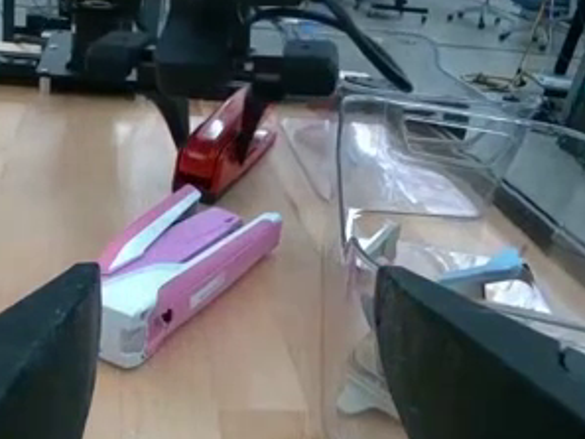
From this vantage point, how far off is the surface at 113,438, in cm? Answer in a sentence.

The distance from the camera to the surface at 113,438 is 28.3 centimetres.

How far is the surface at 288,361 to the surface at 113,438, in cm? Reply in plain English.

Straight-line distance, the surface at 288,361 to the surface at 113,438: 10.9 centimetres.

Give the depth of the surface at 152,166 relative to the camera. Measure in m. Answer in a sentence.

The surface at 152,166 sits 0.549 metres from the camera.

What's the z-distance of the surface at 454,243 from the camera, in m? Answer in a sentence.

Seen from the camera, the surface at 454,243 lies at a depth of 0.521 metres.

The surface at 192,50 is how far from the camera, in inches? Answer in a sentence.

The depth of the surface at 192,50 is 16.2 inches.

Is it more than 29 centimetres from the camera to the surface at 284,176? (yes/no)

yes

